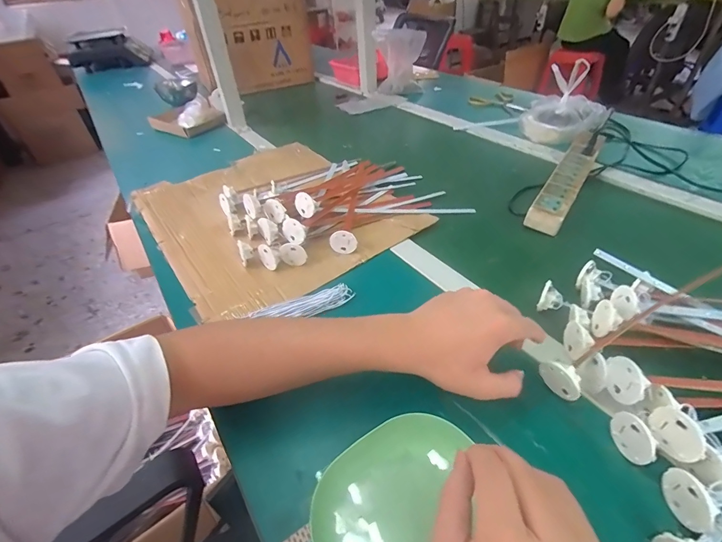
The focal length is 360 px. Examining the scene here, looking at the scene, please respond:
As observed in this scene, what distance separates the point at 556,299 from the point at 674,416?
16.3cm

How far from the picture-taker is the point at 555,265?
1.767ft

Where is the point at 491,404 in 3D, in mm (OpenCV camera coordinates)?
(123, 126, 344)

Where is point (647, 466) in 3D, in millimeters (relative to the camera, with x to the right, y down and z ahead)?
(231, 158, 294)

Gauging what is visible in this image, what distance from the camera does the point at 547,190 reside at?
58.8 cm

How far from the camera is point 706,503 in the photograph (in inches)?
9.81

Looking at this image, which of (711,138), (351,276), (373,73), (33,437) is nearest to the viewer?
(33,437)

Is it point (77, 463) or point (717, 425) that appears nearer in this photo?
point (77, 463)

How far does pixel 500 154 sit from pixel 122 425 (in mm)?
830

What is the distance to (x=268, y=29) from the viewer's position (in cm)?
128.1

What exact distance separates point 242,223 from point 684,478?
584 millimetres

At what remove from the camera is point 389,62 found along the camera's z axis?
3.798 feet

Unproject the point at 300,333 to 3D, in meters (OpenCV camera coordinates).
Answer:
(-0.053, 0.055, 0.317)

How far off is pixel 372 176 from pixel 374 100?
0.62 meters

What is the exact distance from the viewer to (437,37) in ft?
5.22

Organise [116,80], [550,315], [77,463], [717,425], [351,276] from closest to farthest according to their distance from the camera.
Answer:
[77,463]
[717,425]
[550,315]
[351,276]
[116,80]

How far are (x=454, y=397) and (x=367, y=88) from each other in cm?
110.6

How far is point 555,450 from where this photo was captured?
0.32 meters

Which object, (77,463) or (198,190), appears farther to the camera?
(198,190)

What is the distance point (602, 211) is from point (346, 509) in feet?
2.11

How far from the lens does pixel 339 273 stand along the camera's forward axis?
0.51 meters

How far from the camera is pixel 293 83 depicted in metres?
1.40

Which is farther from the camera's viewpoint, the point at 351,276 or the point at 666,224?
the point at 666,224
